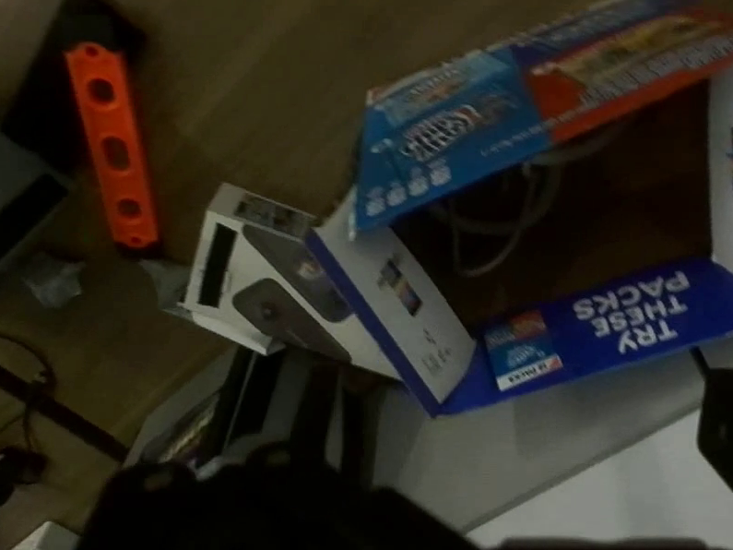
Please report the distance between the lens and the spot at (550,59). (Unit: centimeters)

45.1

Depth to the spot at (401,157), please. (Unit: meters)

0.421

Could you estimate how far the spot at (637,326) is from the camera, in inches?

16.9

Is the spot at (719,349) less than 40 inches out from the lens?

Yes.

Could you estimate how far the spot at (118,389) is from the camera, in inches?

31.0

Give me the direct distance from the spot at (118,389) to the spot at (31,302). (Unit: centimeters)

13.6

